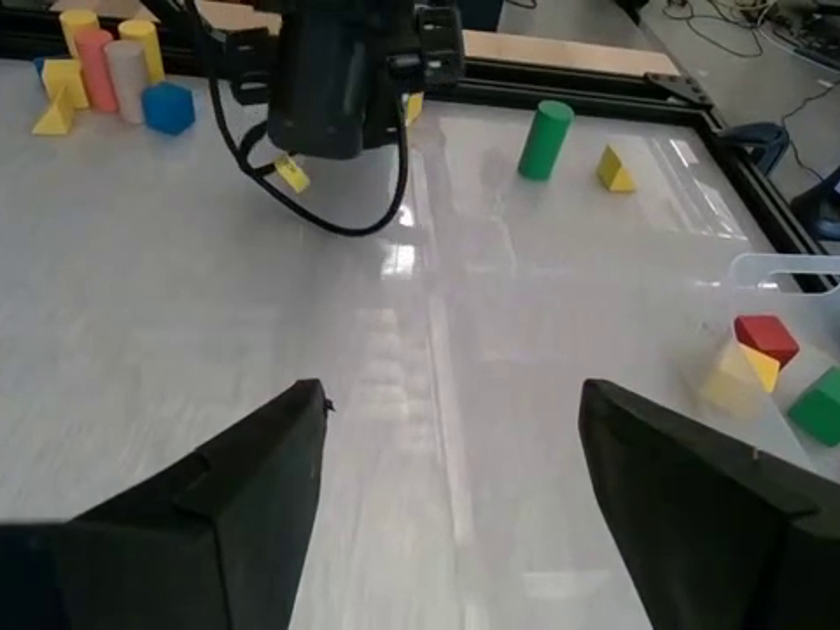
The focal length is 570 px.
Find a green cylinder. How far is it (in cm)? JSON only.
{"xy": [552, 125], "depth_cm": 47.9}
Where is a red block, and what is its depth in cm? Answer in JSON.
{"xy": [762, 331], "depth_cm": 36.4}
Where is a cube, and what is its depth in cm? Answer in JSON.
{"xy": [835, 405], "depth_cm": 34.0}
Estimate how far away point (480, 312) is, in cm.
40.0
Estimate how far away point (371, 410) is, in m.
0.337
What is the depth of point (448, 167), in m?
0.513
